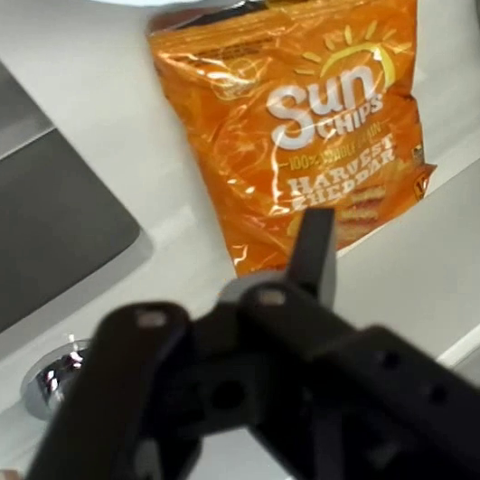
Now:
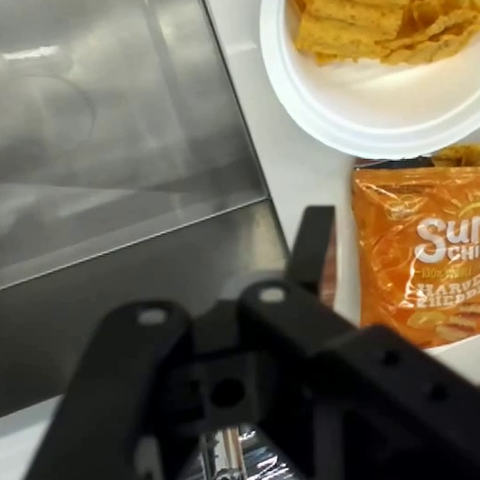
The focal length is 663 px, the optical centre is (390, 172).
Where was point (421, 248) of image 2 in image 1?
[280, 131]
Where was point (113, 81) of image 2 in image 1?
out of view
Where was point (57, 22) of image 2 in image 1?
out of view
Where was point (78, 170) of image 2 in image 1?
out of view
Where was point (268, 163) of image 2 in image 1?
[10, 53]
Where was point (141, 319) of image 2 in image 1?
on the gripper
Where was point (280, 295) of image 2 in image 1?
on the gripper
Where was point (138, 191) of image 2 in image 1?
out of view
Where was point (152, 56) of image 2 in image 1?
out of view
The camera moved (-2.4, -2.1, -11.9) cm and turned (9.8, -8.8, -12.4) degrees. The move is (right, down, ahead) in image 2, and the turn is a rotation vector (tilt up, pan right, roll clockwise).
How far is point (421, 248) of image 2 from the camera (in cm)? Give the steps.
Same point in image 1: (280, 131)
Lens distortion: small
With the camera's turn undone = (280, 131) rotated by (-9.8, 8.8, 12.4) degrees = (381, 232)
Parallax in x = 381 - 421 = -40 px
Pixels from centre = 381 - 390 = -9 px
Depth = (focal length * move right - pixels from centre * move ahead) / parallax = (663 * (-2.4) - (-9) * (-11.9)) / (-40) = (-1591.2 - 107.1) / (-40) = -1698.3 / (-40) = 42.5 cm
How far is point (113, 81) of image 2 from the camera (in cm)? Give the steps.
Same point in image 1: out of view, so can't triangulate
Depth: about 51.9 cm
